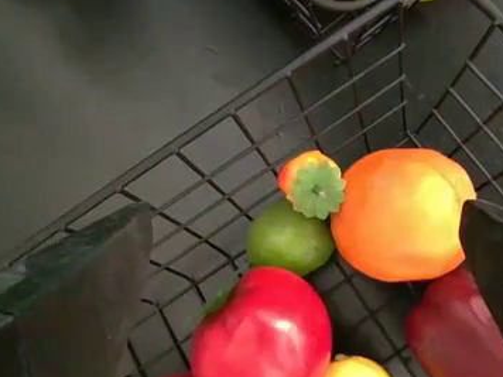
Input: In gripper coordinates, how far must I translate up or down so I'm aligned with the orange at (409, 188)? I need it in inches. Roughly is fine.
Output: Shift 2 in down.
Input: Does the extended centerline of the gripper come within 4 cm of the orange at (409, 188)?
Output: nope
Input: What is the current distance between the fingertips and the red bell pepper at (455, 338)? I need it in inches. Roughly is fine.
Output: My estimate: 6 in.
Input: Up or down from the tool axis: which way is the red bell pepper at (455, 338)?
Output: You'd move down.
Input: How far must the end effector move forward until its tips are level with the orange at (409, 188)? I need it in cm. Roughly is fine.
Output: The orange at (409, 188) is 11 cm ahead.
